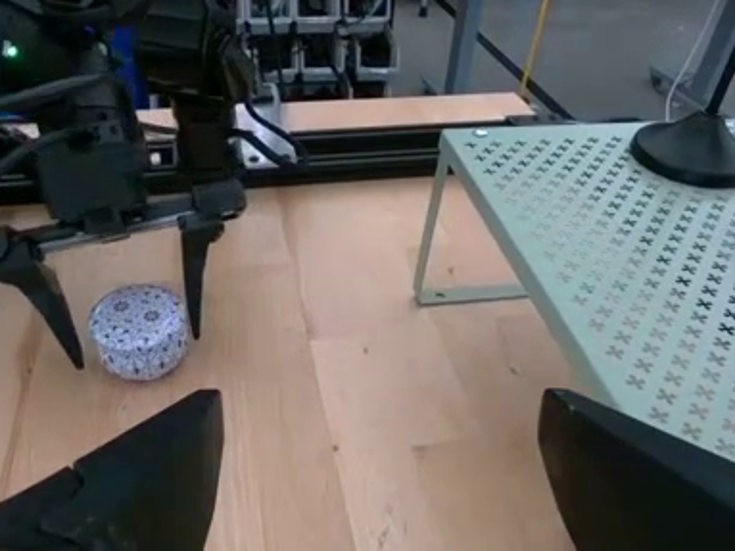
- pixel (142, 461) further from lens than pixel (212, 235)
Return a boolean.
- false
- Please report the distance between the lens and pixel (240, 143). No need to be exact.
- 59 centimetres
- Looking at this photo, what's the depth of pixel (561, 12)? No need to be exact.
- 381 centimetres
